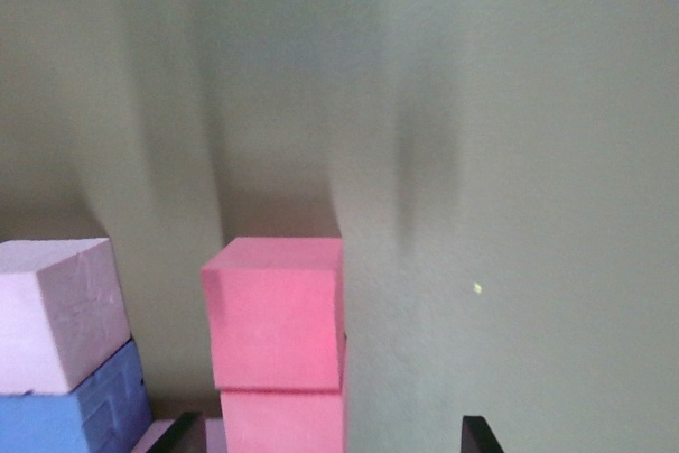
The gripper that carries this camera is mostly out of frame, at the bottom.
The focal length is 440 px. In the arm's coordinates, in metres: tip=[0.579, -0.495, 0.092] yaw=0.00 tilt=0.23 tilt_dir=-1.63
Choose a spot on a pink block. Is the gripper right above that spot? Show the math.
Pink block: pixel (63, 319)
Where the gripper would land: (339, 388)
Error right in the image ≈ -0.132 m
Error up in the image ≈ 0.029 m
Image right, in the arm's axes = (cos(yaw), sin(yaw)) = (cos(0.00), sin(0.00)) = (1.000, 0.000)
Image up, in the arm's axes = (-sin(yaw), cos(yaw)) = (0.000, 1.000)
Move = error right × image right + error up × image up = -0.132 × (1.000, 0.000) + 0.029 × (0.000, 1.000) = (-0.132, 0.029) m
Goal = tip + move = (0.579, -0.495) + (-0.132, 0.029) = (0.447, -0.466) m
Distance to move = √((-0.132)² + 0.029²) = 0.135 m
Lined up (within 0.02 m)? 0.135 ≥ 0.02, so no
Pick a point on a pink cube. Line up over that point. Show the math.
Pink cube: pixel (285, 436)
Where the gripper would land: (339, 388)
Error right in the image ≈ -0.027 m
Error up in the image ≈ -0.025 m
Image right, in the arm's axes = (cos(yaw), sin(yaw)) = (cos(0.00), sin(0.00)) = (1.000, 0.000)
Image up, in the arm's axes = (-sin(yaw), cos(yaw)) = (0.000, 1.000)
Move = error right × image right + error up × image up = -0.027 × (1.000, 0.000) + (-0.025) × (0.000, 1.000) = (-0.027, -0.025) m
Goal = tip + move = (0.579, -0.495) + (-0.027, -0.025) = (0.552, -0.520) m
Distance to move = √((-0.027)² + (-0.025)²) = 0.037 m
Lined up before moving (within 0.02 m)? 0.037 ≥ 0.02, so no
